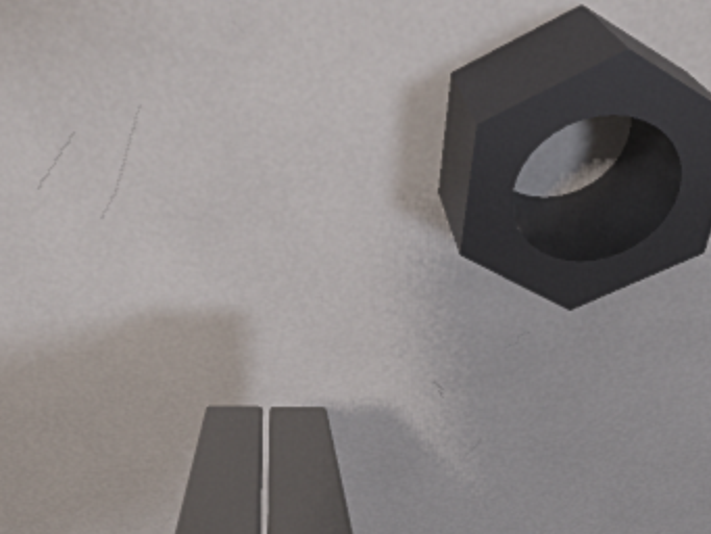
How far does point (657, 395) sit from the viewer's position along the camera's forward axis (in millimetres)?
120

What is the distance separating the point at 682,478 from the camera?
130 millimetres

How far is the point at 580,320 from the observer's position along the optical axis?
111mm

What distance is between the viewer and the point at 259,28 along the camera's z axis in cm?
8.5

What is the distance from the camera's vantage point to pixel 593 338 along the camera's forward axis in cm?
11.3

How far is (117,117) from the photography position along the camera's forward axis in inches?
3.52

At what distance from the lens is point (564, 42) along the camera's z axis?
0.082 metres

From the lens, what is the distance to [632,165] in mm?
94

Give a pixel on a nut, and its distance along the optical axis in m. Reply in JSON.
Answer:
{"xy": [607, 213], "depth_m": 0.094}
